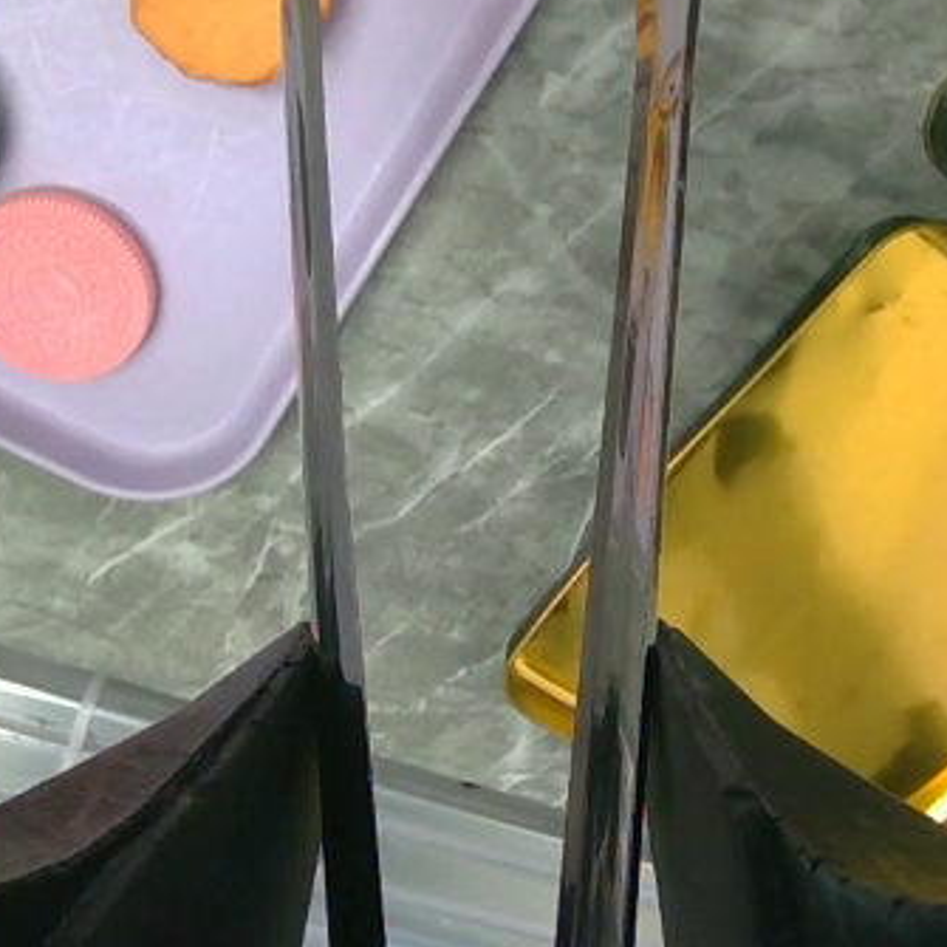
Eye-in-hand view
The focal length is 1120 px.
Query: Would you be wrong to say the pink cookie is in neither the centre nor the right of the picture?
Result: no
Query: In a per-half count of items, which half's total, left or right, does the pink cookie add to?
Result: left
